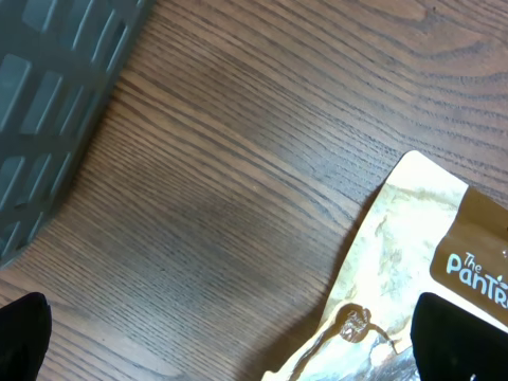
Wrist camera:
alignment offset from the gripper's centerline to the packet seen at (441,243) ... 13 cm to the right, then 4 cm down.
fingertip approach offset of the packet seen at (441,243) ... 9 cm.
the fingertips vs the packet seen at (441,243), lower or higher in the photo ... Lower.
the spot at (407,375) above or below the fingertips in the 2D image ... Below.
